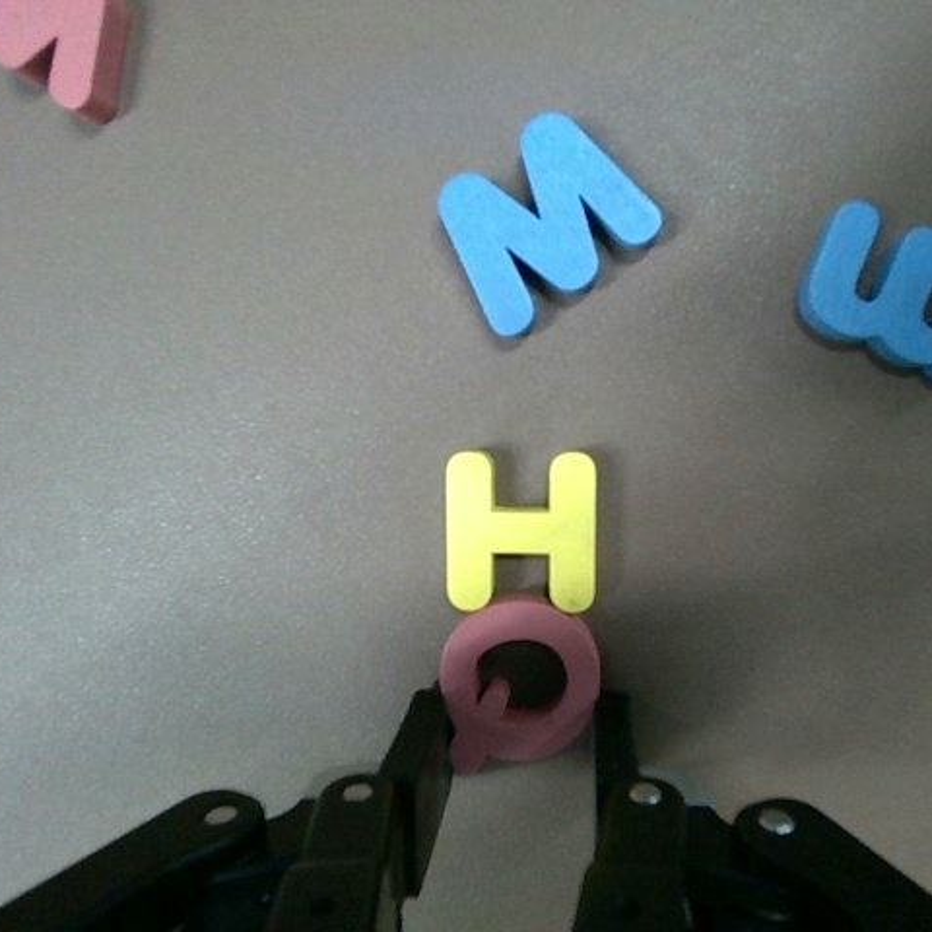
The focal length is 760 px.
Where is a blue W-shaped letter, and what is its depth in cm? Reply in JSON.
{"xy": [494, 232], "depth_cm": 14.3}
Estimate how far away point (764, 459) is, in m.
0.152
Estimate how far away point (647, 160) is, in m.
0.148
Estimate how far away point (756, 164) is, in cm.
14.7
